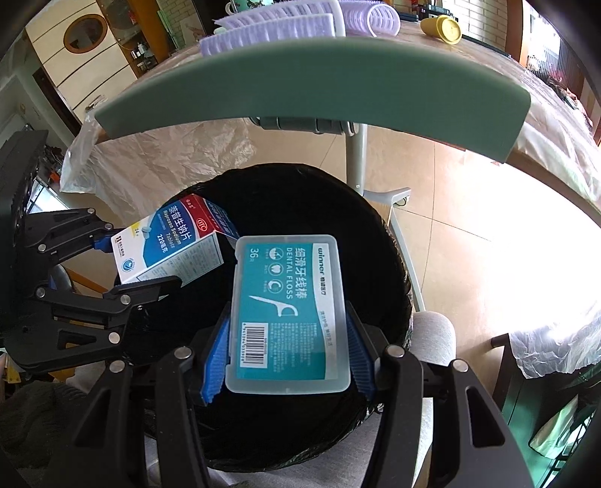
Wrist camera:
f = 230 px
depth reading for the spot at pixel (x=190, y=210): 15.5 cm
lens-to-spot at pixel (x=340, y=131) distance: 19.6 cm
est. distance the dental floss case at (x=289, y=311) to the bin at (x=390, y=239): 8.5 cm
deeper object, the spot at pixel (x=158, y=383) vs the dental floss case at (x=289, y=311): The dental floss case at (x=289, y=311)
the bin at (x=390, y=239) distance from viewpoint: 14.2 cm
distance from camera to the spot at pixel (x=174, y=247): 13.9 cm
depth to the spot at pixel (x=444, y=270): 77.6 cm
